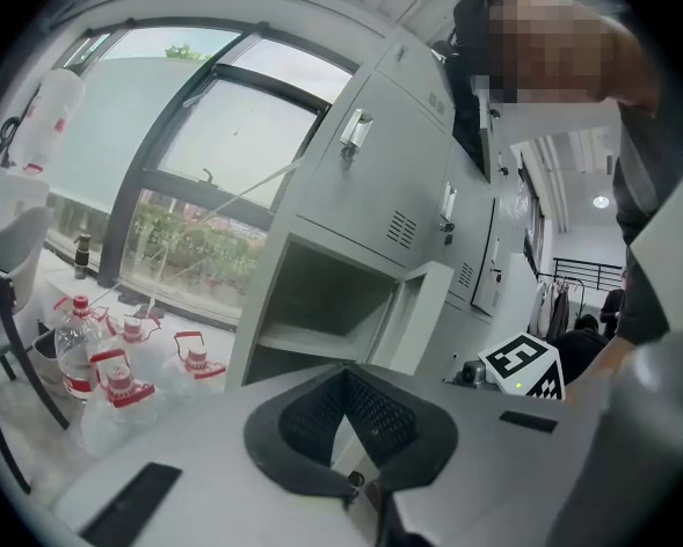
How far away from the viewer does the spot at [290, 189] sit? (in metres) 0.265
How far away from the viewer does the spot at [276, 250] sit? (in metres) 0.270
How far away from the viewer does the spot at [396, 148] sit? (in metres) 0.333
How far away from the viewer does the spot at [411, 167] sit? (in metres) 0.353
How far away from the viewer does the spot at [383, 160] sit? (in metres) 0.324
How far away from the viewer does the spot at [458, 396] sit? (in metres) 0.057
